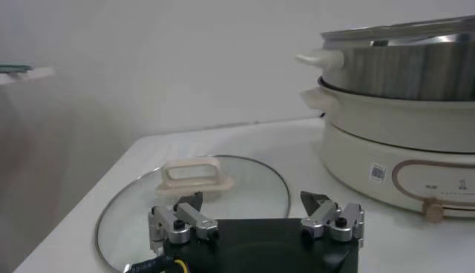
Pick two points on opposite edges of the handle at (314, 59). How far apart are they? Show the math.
Actual span ≈ 6.7 cm
Opposite edges: (296, 59), (344, 59)
Span in pixels = 344 - 296 = 48 px
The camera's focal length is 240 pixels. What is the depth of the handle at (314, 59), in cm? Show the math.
Depth = focal length · actual span / span in pixels = 240 · 6.7 / 48 = 33.5 cm
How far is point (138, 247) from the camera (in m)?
0.301
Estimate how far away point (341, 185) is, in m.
0.373
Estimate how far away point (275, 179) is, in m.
0.408
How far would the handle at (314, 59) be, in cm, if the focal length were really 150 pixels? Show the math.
Depth = focal length · actual span / span in pixels = 150 · 6.7 / 48 = 20.9 cm
